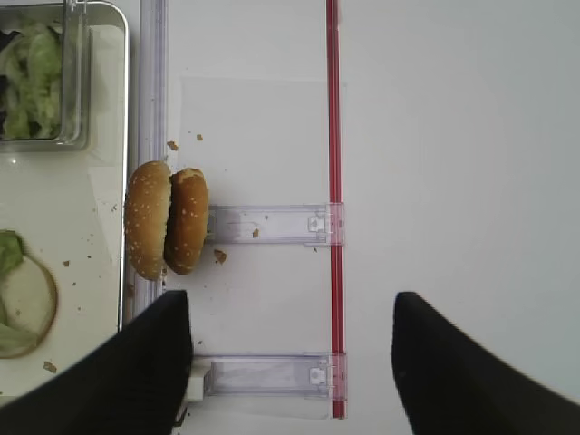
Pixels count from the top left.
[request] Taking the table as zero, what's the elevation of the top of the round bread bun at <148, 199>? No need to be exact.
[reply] about 4in
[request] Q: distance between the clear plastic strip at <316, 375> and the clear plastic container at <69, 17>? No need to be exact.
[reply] about 15in
